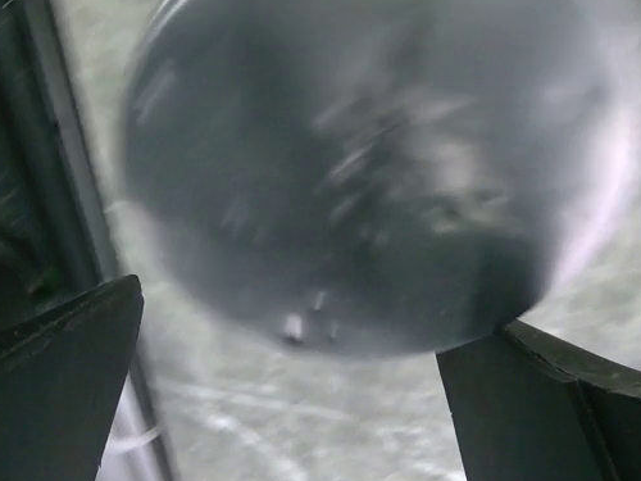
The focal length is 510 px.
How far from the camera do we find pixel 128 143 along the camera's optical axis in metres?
0.075

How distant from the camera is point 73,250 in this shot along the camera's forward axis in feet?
0.701

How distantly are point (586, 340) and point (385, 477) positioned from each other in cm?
16.5

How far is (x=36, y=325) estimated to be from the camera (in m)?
0.101

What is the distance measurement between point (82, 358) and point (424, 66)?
9.4 centimetres

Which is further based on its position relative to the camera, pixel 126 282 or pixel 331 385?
pixel 331 385

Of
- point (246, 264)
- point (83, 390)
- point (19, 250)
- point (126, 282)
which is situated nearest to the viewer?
point (246, 264)

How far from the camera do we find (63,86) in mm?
172

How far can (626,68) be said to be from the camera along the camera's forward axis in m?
0.172

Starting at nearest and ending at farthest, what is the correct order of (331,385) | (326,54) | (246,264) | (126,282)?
(326,54), (246,264), (126,282), (331,385)

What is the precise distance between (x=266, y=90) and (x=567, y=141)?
4.6cm

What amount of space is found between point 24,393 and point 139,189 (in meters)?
0.044

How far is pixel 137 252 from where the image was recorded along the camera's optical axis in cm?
21.8

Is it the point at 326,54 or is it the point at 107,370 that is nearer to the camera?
the point at 326,54

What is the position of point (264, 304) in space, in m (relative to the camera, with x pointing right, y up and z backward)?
(-0.010, -0.012, -0.093)

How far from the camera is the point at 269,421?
0.300 meters

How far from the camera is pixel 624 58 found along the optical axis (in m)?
0.170

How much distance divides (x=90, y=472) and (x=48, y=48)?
13.5cm

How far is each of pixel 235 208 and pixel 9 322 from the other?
0.504 feet

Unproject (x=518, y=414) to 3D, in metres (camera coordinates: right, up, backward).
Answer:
(0.034, -0.030, -0.090)

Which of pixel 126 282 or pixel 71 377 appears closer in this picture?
pixel 71 377

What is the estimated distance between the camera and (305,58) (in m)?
0.067

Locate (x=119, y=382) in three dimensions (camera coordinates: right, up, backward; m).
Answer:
(-0.054, -0.038, -0.133)
